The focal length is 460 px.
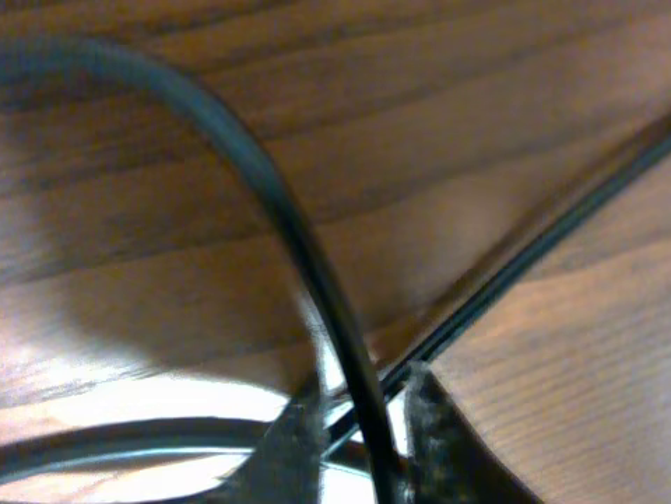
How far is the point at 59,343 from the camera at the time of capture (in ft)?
0.28

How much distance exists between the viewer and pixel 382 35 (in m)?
0.07

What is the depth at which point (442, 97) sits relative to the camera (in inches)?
3.14

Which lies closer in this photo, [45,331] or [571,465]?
[45,331]

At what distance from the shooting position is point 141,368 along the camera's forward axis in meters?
0.09

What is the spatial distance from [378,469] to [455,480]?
48 millimetres

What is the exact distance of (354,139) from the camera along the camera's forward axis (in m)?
0.08

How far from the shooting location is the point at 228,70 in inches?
2.86

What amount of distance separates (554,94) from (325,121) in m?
0.04

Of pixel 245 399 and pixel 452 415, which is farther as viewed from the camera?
pixel 245 399

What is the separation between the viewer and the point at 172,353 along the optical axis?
9.1 centimetres

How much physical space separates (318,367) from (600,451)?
0.09m

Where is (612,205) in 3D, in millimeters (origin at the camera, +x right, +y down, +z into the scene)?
(60, -10, 95)

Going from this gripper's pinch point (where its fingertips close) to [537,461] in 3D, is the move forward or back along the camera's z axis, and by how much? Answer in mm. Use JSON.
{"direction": "forward", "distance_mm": 30}

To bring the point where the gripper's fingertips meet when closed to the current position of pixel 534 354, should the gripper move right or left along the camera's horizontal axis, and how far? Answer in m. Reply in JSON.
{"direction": "right", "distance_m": 0.044}

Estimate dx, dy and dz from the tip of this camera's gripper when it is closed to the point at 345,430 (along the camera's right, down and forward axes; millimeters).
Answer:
(-2, 7, 10)

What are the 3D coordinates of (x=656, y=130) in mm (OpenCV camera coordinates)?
(66, -25, 90)

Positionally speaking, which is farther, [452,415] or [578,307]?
[578,307]

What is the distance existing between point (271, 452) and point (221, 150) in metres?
0.05

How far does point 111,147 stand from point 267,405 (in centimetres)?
6.0

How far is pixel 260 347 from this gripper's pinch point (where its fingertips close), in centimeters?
2.5

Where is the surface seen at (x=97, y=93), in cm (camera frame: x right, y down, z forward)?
(-3.6, -2.4, 7.1)

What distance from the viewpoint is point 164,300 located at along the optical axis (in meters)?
0.09

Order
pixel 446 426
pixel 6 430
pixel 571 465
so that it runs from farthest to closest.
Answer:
pixel 571 465, pixel 6 430, pixel 446 426

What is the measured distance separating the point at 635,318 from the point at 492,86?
0.07 m

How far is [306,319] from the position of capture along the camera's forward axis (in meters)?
0.09

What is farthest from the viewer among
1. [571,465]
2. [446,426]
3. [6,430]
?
[571,465]
